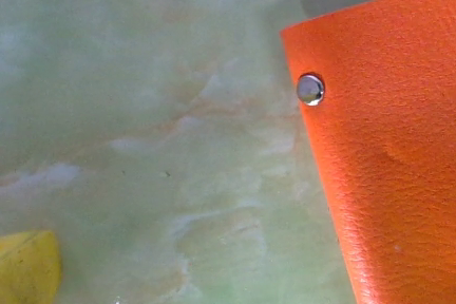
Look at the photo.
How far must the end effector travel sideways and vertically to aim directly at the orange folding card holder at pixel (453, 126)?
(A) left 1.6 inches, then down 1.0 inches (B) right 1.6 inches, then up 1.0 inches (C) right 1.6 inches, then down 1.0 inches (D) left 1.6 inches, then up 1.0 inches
B

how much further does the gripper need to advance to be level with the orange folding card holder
0.2 inches

